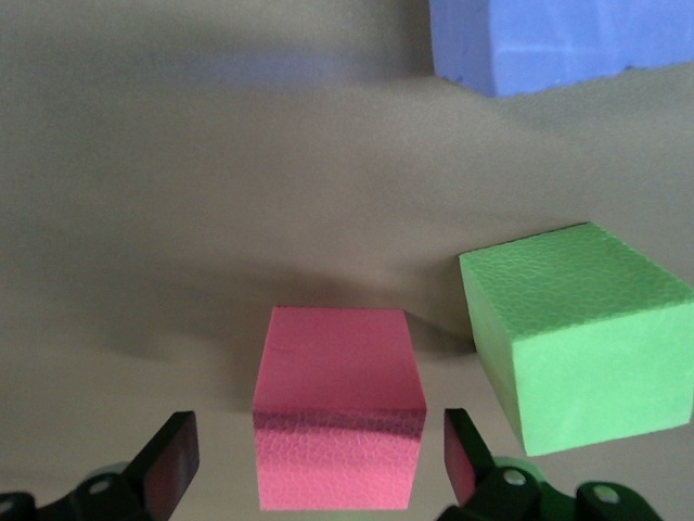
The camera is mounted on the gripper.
tool tip to the green cube (cm): 9.9
sideways and up-down gripper shift to the pink block at [341, 406] (cm; count right and up as positive): 0.8, 1.5
